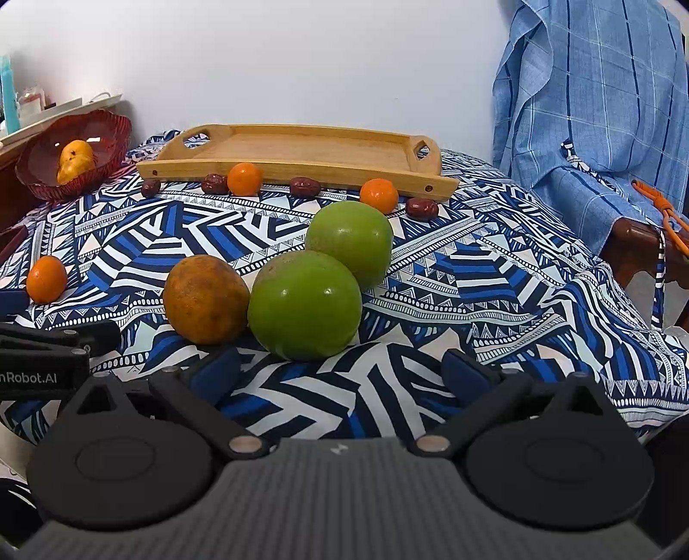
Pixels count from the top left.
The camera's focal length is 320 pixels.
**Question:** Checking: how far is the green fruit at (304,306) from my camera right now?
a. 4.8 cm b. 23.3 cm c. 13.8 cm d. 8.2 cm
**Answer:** c.

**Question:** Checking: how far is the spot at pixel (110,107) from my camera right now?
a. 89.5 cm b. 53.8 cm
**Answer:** b.

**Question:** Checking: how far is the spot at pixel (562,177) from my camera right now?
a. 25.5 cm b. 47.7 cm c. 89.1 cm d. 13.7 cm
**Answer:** b.

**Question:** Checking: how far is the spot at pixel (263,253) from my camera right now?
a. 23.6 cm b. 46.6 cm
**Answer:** a.

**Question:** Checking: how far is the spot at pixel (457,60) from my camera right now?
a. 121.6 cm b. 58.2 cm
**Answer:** b.

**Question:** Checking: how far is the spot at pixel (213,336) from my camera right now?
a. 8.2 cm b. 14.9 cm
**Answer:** b.

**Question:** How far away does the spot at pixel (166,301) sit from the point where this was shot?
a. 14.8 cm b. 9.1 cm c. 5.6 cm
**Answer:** a.

